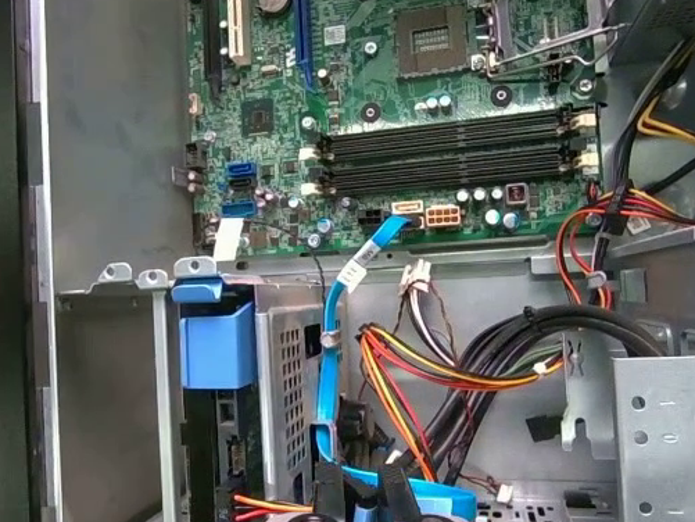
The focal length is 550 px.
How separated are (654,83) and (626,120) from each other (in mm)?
23

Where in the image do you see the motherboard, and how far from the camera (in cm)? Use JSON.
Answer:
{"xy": [440, 89], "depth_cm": 32.2}

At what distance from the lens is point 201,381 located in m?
0.196

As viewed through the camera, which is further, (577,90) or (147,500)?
(577,90)

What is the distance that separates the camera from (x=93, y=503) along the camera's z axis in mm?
238

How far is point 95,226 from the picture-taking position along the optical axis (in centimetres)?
26.7

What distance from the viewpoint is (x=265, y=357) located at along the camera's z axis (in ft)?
0.663

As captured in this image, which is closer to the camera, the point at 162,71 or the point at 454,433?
the point at 454,433

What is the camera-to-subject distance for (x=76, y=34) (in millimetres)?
263

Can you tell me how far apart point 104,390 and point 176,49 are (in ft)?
0.725

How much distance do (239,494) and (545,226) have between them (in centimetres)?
21.3

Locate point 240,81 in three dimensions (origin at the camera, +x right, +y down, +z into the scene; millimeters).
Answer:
(-68, -115, 350)

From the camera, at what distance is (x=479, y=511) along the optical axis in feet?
0.985

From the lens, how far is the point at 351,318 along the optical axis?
337 millimetres

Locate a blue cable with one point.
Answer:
[332, 353]

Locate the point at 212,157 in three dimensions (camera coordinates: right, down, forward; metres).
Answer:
(-0.087, -0.067, 0.353)

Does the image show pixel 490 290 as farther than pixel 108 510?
Yes

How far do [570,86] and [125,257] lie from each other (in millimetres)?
259

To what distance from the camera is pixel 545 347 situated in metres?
0.294
